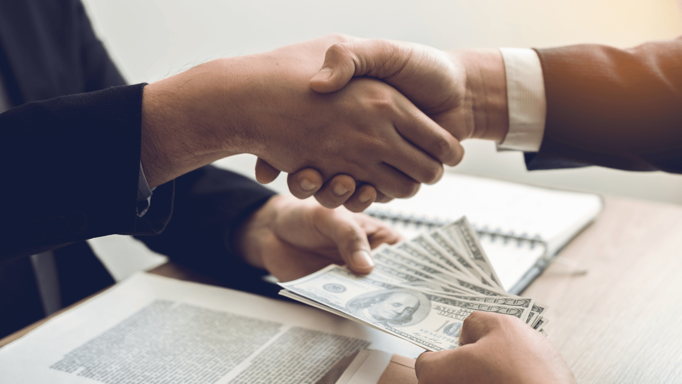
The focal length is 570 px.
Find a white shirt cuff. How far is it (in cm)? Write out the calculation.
Pixel: (524, 100)
Opposite edges: (522, 49), (525, 151)
Size in pixels = √((525 − 522)² + (151 − 49)²) = 102 px
Physical size ≈ 7.7 cm
Distance from the camera = focal length × physical size ÷ size in pixels = 570 × 7.7 ÷ 102 = 43.0 cm
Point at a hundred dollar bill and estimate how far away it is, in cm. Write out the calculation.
Pixel: (392, 306)
Opposite edges: (279, 283), (521, 316)
Size in pixels = √((521 − 279)² + (316 − 283)²) = 244 px
Physical size ≈ 14.1 cm
Distance from the camera = focal length × physical size ÷ size in pixels = 570 × 14.1 ÷ 244 = 32.9 cm
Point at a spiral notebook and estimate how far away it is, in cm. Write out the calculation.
Pixel: (498, 220)
Opposite edges: (373, 204), (588, 224)
Size in pixels = √((588 − 373)² + (224 − 204)²) = 216 px
Physical size ≈ 19.3 cm
Distance from the camera = focal length × physical size ÷ size in pixels = 570 × 19.3 ÷ 216 = 50.9 cm
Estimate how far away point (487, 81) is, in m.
0.43
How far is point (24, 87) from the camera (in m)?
0.51
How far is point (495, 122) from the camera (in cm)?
44.0
